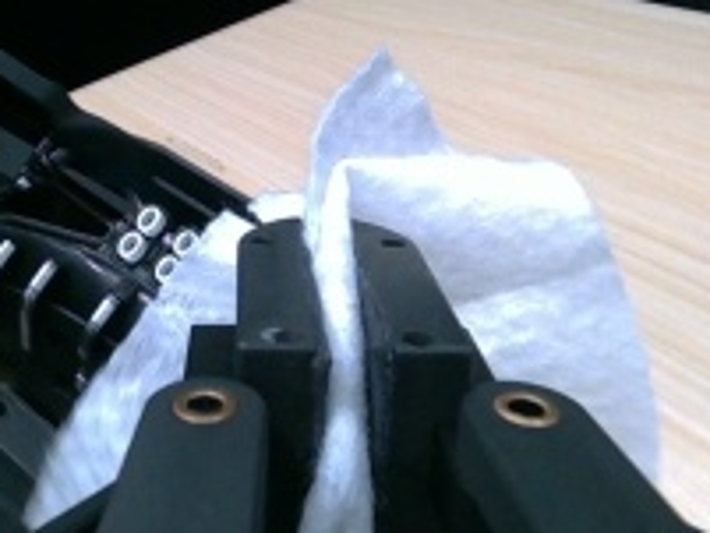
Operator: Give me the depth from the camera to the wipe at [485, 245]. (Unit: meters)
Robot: Roughly 0.136 meters
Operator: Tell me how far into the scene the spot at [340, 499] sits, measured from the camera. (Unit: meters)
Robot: Roughly 0.077 meters
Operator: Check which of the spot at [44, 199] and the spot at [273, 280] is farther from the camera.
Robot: The spot at [44, 199]
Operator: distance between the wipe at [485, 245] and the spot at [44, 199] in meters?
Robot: Roughly 0.088 meters
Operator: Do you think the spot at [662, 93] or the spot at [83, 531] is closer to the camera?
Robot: The spot at [83, 531]
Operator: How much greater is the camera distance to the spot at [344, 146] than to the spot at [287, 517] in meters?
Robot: Roughly 0.066 meters
